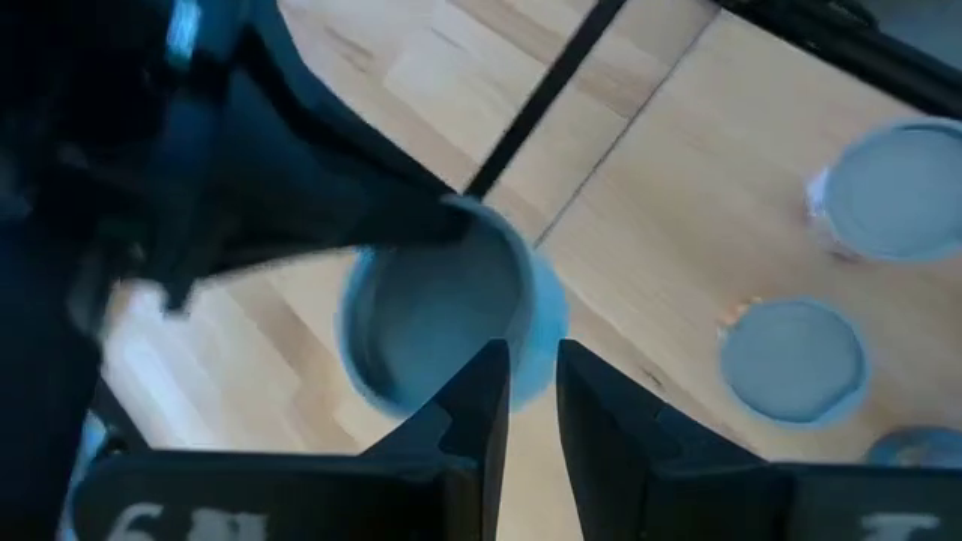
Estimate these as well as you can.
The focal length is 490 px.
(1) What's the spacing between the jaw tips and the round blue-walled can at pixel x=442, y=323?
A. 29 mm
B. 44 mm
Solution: B
